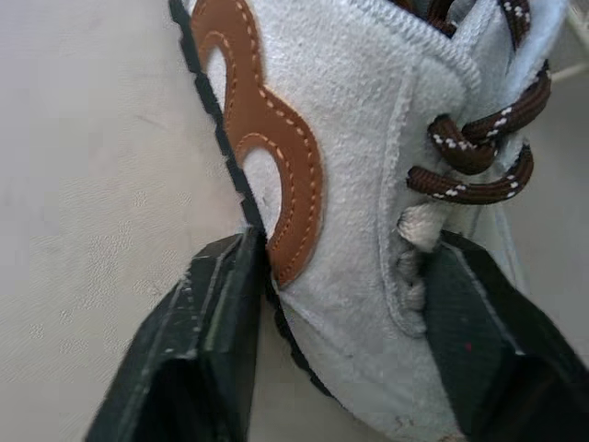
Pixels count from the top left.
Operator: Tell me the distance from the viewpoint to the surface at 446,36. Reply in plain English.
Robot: 6.9 cm, roughly.
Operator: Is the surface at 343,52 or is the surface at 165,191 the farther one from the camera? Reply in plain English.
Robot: The surface at 165,191.
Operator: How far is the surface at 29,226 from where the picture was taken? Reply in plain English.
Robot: The surface at 29,226 sits about 8.8 cm away.
